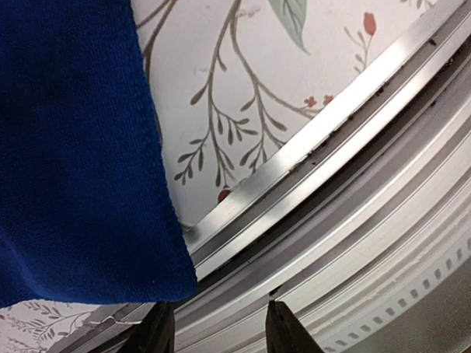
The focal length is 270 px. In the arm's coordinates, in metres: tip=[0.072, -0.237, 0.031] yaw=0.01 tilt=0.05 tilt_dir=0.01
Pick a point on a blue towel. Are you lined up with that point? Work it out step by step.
Blue towel: pixel (76, 225)
Going straight down, the gripper lands at: (216, 251)
Error right in the image ≈ -0.061 m
Error up in the image ≈ 0.026 m
Image right, in the arm's axes = (cos(yaw), sin(yaw)) = (cos(0.01), sin(0.01)) = (1.000, 0.010)
Image up, in the arm's axes = (-sin(yaw), cos(yaw)) = (-0.010, 1.000)
Move = error right × image right + error up × image up = -0.061 × (1.000, 0.010) + 0.026 × (-0.010, 1.000) = (-0.061, 0.025) m
New position = tip + move = (0.072, -0.237) + (-0.061, 0.025) = (0.011, -0.212) m
Distance to move = √((-0.061)² + 0.025²) = 0.066 m
Lined up (within 0.02 m)? 0.066 ≥ 0.02, so no
